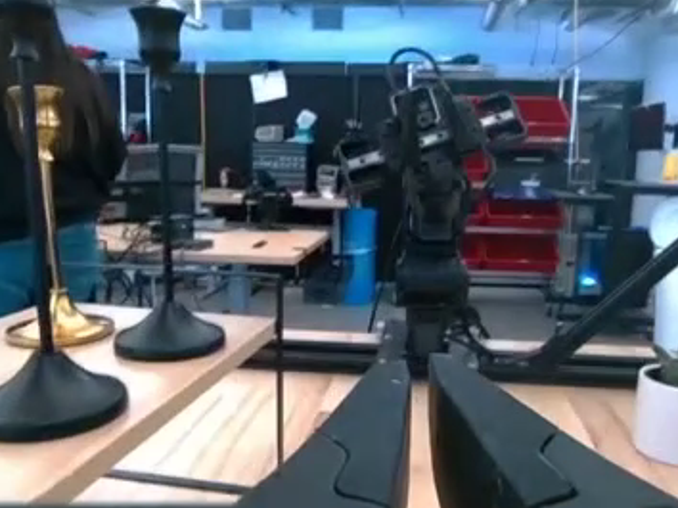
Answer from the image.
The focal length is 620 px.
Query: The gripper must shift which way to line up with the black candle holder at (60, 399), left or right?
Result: left
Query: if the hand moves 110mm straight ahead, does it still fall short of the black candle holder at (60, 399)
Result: yes
